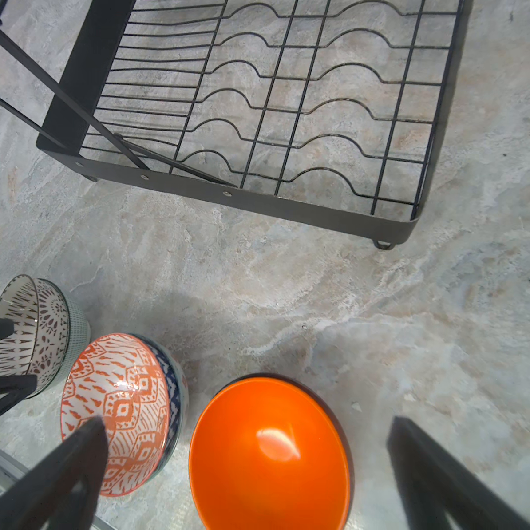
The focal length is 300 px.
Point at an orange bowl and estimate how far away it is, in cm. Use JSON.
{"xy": [269, 471], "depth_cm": 23.3}
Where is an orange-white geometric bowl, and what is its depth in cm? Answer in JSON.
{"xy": [116, 386], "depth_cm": 29.5}
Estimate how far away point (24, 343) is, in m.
0.333
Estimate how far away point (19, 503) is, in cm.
6.3
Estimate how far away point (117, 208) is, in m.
0.377
